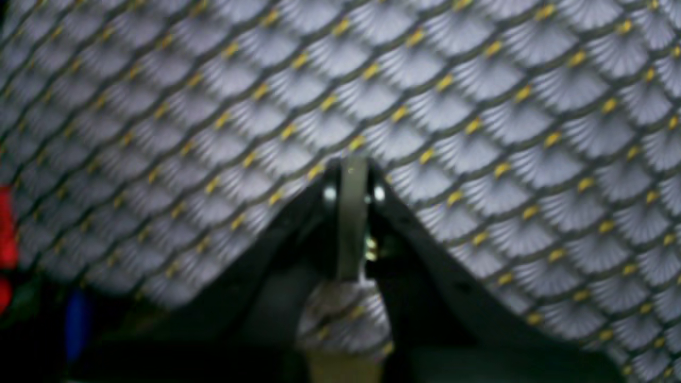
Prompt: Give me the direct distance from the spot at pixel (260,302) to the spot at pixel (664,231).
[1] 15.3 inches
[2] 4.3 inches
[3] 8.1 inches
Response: 3

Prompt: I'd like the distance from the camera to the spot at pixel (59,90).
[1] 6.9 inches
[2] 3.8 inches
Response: 1

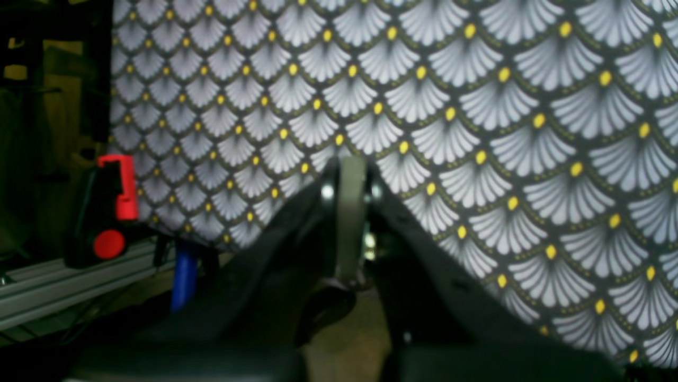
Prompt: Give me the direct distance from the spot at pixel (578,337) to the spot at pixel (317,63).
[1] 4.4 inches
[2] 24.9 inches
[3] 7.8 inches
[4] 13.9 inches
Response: 3

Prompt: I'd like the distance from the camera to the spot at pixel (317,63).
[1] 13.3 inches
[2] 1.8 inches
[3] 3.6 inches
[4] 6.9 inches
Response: 4

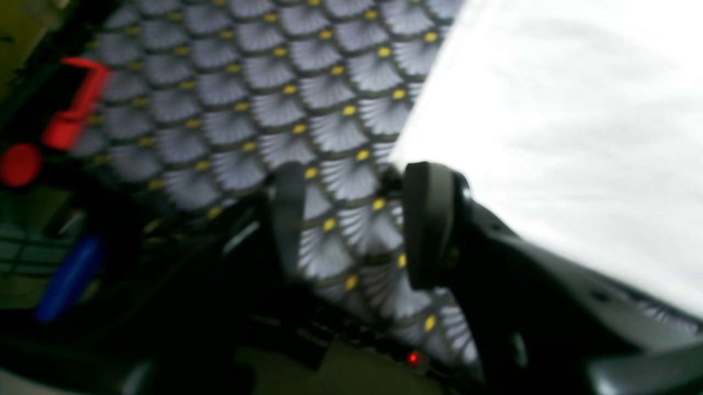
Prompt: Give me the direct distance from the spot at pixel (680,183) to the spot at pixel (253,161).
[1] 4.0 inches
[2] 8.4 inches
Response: 2

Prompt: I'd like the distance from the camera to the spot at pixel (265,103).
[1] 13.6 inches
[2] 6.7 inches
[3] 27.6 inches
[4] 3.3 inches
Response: 2

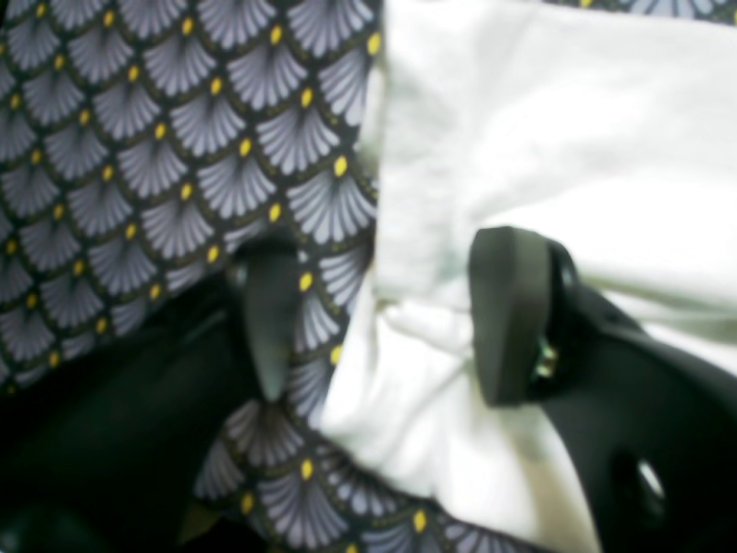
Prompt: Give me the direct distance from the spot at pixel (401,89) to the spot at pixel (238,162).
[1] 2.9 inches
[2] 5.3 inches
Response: 1

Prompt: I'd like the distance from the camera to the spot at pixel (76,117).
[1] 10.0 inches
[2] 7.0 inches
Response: 2

